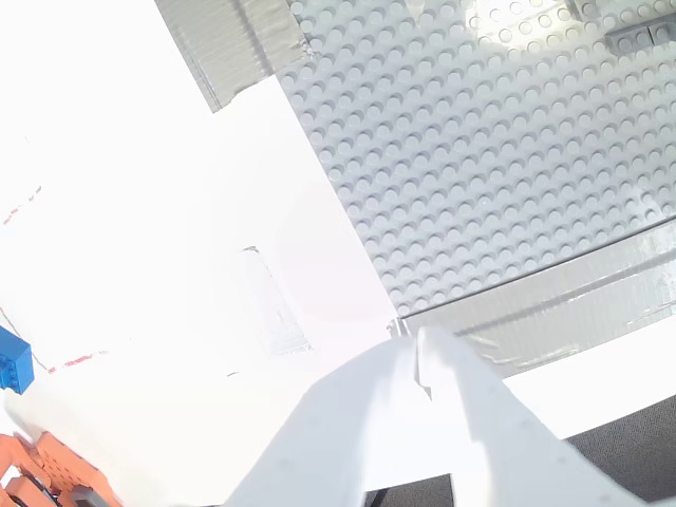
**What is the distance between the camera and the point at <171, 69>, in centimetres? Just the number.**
21.4

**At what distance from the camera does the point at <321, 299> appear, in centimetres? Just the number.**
24.9

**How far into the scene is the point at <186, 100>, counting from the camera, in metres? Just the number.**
0.220

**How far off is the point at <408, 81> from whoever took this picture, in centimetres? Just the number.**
20.5

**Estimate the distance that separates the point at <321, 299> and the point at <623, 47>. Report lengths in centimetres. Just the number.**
16.3

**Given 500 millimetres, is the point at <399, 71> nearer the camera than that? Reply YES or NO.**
YES

